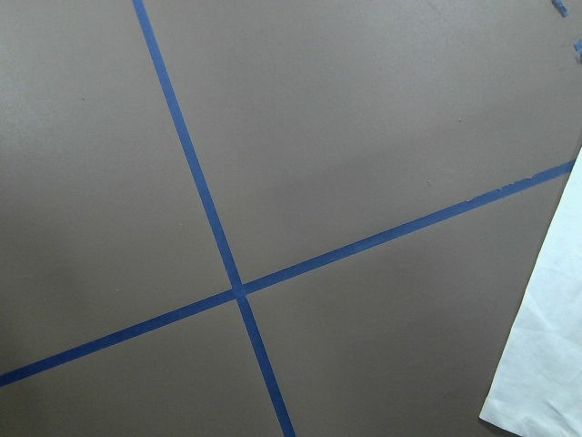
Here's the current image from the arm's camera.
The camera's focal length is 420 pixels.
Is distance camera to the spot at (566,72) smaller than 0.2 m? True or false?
false
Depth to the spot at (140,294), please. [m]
0.391 m.
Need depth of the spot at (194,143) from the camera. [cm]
The camera is 40.9 cm from the spot at (194,143).
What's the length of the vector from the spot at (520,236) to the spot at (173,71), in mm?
Around 370 mm.
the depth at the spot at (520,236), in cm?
Roughly 39.8 cm.
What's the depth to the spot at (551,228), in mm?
About 399 mm from the camera.
